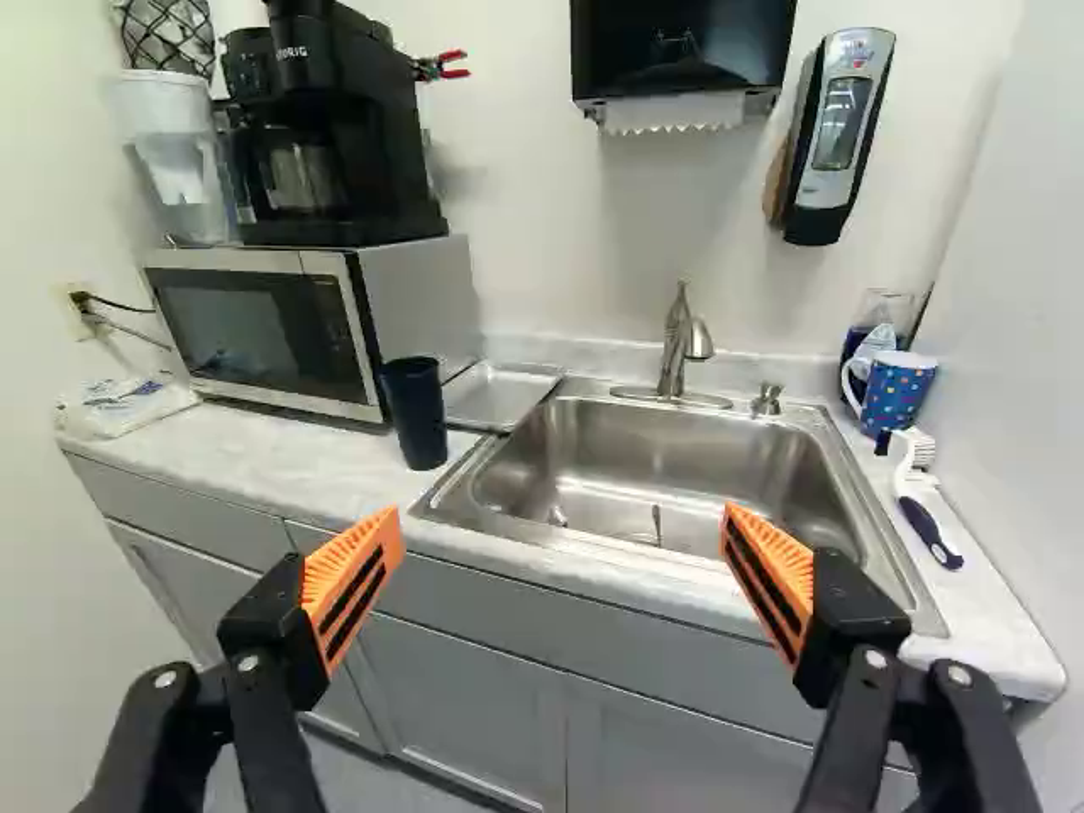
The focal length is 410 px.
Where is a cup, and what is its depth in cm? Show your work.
Position in the image: (414, 410)
Edges: (408, 358), (421, 469)
Apparent size = sqrt((421 - 408)^2 + (469 - 358)^2) = 112 px
Actual size: about 18.0 cm
Distance = focal length * actual size / apparent size = 410 * 18.0 / 112 = 65.9 cm
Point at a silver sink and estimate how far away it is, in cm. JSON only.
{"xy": [678, 481], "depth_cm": 87.1}
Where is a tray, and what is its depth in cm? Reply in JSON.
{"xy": [498, 395], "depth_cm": 88.3}
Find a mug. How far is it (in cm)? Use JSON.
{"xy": [895, 395], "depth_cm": 66.8}
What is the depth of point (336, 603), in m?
0.13
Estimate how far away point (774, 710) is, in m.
0.47
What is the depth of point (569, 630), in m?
0.51
